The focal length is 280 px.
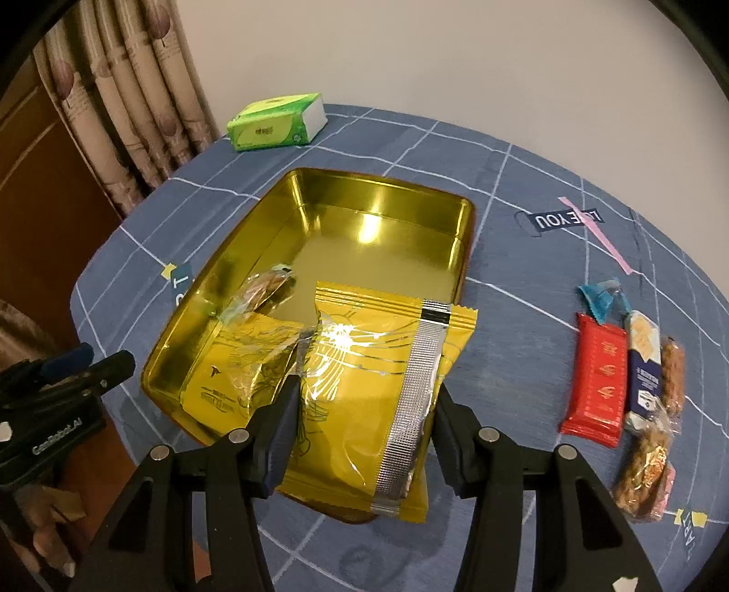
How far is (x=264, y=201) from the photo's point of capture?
0.224 m

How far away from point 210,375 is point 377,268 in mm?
157

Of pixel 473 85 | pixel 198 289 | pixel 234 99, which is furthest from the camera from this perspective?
pixel 234 99

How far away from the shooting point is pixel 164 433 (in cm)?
17.1

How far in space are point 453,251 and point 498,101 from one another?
29.8 centimetres

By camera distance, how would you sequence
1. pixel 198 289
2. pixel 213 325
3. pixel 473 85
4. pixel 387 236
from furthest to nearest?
pixel 473 85 → pixel 387 236 → pixel 213 325 → pixel 198 289

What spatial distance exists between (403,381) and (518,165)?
36.7 cm

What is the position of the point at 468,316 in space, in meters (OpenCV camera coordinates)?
(0.045, 0.003, 0.114)

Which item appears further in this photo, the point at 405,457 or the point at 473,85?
the point at 473,85

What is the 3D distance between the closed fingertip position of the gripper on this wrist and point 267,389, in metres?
0.083

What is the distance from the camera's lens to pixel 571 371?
176 mm

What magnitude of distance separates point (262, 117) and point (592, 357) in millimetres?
479

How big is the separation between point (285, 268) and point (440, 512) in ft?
0.722

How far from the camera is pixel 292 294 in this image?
226mm

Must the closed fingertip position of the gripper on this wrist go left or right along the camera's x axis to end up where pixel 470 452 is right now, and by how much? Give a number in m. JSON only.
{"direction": "right", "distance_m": 0.030}

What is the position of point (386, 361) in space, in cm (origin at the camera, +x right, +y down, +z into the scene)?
(0.9, 2.0, 10.9)

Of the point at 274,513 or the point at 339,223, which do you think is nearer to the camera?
the point at 274,513

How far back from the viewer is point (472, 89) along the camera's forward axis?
309mm

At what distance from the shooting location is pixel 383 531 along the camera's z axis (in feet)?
0.445

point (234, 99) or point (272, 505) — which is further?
point (234, 99)

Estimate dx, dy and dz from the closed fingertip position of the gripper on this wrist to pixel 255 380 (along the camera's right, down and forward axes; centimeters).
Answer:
(-7.1, 1.0, 4.2)

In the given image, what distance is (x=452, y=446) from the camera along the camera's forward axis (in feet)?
0.247

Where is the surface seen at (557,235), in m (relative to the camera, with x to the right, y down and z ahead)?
(0.211, -0.081, 0.245)

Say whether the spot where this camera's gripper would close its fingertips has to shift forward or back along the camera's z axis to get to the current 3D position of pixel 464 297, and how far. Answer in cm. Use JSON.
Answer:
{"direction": "forward", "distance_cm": 8.7}

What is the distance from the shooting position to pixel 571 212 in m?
0.263

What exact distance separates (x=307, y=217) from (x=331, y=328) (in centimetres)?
18.7

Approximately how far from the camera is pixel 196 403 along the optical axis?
170mm
